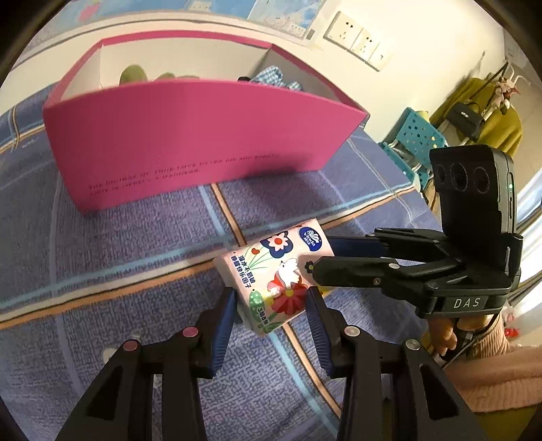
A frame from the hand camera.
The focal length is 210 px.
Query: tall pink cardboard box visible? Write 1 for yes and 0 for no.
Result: 1
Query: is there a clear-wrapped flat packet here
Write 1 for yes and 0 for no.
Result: 0
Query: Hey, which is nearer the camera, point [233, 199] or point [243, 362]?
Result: point [243, 362]
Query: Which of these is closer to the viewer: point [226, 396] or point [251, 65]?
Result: point [226, 396]
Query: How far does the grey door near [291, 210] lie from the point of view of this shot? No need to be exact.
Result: no grey door visible
